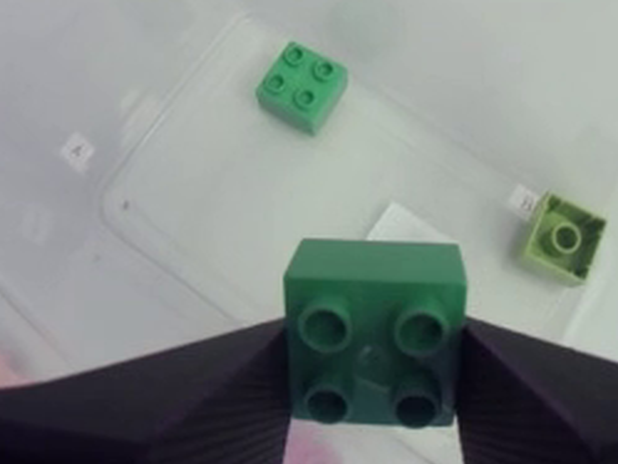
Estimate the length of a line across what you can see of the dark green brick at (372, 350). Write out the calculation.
Physical size ≈ 3.4 cm
Edge pixels: (370, 424), (376, 240)
Size in the image = √((376 - 370)² + (424 - 240)²) = 184 px
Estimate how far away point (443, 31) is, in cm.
30.3
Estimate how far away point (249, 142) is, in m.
0.27
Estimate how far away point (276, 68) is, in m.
0.26
